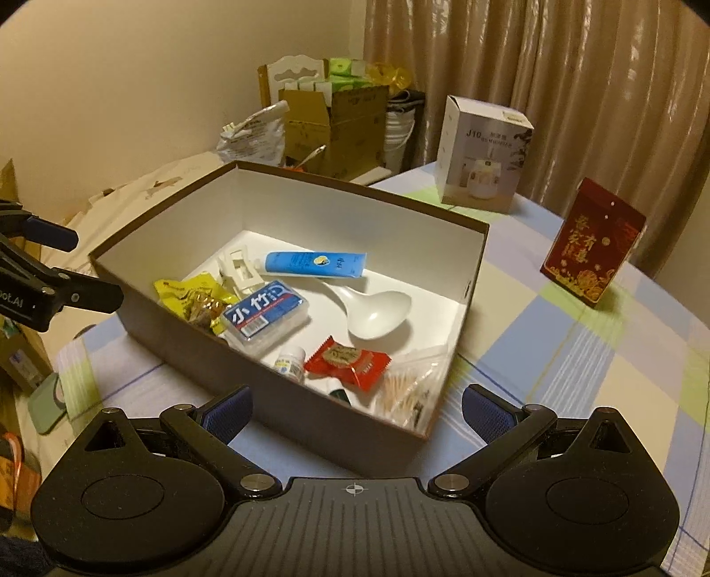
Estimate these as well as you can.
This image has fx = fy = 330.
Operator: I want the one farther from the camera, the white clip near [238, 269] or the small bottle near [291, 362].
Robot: white clip
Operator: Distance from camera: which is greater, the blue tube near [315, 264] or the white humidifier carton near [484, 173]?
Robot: white humidifier carton
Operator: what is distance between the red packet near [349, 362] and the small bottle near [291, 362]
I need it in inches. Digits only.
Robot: 2.1
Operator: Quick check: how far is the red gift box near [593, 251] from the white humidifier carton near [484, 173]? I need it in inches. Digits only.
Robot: 9.2
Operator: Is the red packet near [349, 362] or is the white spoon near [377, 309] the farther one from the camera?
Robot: white spoon
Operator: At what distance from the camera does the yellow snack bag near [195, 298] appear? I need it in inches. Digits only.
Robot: 13.9
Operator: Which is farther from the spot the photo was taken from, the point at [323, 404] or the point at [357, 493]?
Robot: point at [323, 404]
